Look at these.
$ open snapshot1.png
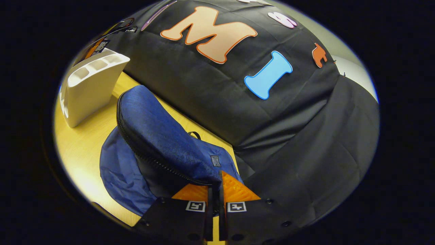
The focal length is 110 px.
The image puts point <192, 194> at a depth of 86 millimeters.
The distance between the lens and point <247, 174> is 725 millimeters.
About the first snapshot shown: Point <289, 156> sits 602 millimeters from the camera.
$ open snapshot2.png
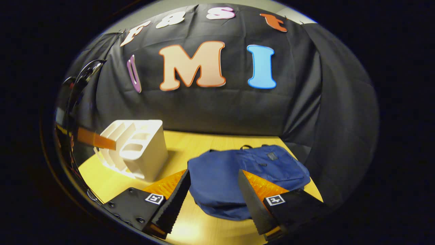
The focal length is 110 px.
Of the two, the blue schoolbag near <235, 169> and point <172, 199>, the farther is the blue schoolbag near <235, 169>.
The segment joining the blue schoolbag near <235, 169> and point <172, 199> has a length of 261 millimeters.
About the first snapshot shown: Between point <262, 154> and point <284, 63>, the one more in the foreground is point <284, 63>.
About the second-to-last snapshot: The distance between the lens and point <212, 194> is 88 millimeters.
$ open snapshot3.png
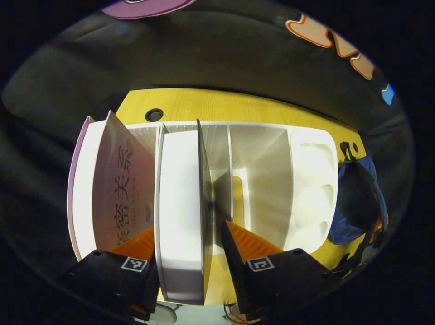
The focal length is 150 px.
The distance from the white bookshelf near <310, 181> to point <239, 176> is 182 millimeters.
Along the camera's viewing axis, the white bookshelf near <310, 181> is 177 millimeters out.
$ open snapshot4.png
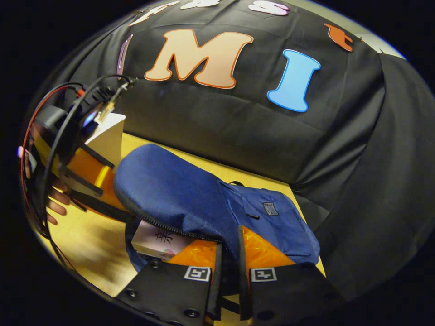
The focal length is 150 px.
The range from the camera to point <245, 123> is 483 millimeters.
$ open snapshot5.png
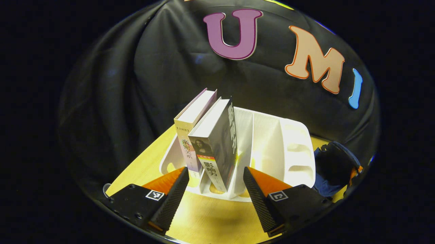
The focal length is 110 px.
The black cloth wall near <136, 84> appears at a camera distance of 412 millimeters.
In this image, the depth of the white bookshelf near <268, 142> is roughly 327 millimeters.
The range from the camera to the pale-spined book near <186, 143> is 164 millimeters.
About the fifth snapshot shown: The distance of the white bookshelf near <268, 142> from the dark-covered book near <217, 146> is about 240 millimeters.
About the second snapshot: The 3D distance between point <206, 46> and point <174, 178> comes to 606 millimeters.
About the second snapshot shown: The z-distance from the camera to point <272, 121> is 579 millimeters.
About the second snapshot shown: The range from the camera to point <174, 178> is 106 millimeters.
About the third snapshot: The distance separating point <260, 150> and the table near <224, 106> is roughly 248 millimeters.
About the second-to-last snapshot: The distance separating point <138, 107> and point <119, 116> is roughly 252 millimeters.
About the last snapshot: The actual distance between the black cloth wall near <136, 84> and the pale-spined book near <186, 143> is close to 528 millimeters.
